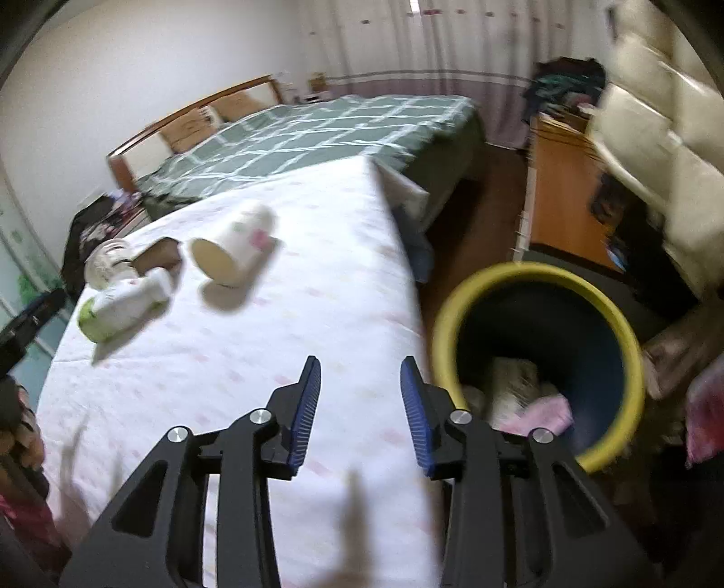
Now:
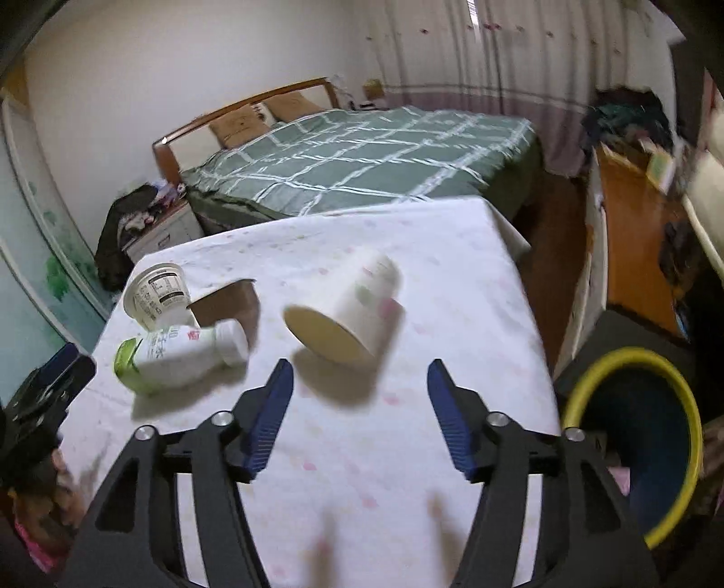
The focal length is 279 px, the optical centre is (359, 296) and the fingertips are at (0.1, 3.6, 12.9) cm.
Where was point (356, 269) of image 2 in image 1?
[237, 213]
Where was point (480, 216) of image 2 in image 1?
[358, 168]
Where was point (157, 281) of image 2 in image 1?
[109, 252]
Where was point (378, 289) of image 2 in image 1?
[251, 223]
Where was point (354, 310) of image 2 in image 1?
[231, 238]
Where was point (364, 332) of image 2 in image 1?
[240, 254]
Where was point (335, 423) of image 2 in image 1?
[220, 325]
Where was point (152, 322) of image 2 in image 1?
[106, 283]
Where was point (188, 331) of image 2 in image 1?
[130, 280]
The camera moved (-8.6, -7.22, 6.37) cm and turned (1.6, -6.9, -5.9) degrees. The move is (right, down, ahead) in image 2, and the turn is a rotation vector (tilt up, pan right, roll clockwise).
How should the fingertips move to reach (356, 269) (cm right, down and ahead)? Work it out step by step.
Same point in image 1: (237, 213)
Lens distortion: too large to triangulate
Depth by eye ≈ 22.0 cm
Right of the camera = (x − centre x) × depth ÷ focal length = (356 − 359) × 22.0 ÷ 279 = -0.2 cm
Down from the camera = (y − centre y) × depth ÷ focal length = (269 − 296) × 22.0 ÷ 279 = -2.1 cm
From the fingertips = (right, down, depth) − fingertips = (-0.2, -2.1, 22.0) − (0.1, 3.6, 12.9) = (-0.3, -5.7, 9.1) cm
Between the fingers? no
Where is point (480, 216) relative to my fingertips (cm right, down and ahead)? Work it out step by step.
Same point in image 1: (358, 168)
Lens distortion: too large to triangulate
Depth by eye ≈ 30.9 cm
Right of the camera ≈ 14.9 cm
Down from the camera ≈ -9.8 cm
From the fingertips = (right, down, depth) − fingertips = (14.9, -9.8, 30.9) − (0.1, 3.6, 12.9) = (14.8, -13.4, 18.0) cm
Between the fingers? no
